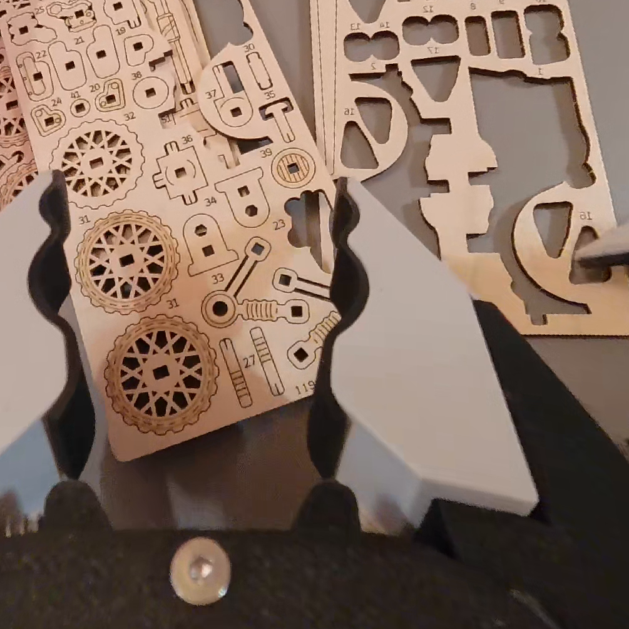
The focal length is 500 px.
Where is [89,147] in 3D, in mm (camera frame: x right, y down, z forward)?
(-77, -57, 155)

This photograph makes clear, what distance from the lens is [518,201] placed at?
0.17 meters

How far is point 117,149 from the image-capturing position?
156 mm

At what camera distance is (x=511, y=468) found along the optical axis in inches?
2.93

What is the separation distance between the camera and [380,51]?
178 mm

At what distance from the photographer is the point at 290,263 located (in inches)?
6.12

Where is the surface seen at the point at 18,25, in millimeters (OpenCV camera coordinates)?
(-110, -107, 156)

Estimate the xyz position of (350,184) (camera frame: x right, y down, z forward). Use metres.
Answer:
(0.008, -0.034, 0.130)

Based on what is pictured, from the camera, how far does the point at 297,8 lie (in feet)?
0.59

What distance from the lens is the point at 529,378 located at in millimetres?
86

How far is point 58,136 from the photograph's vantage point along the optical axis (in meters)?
0.15

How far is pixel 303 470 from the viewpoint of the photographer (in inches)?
6.32
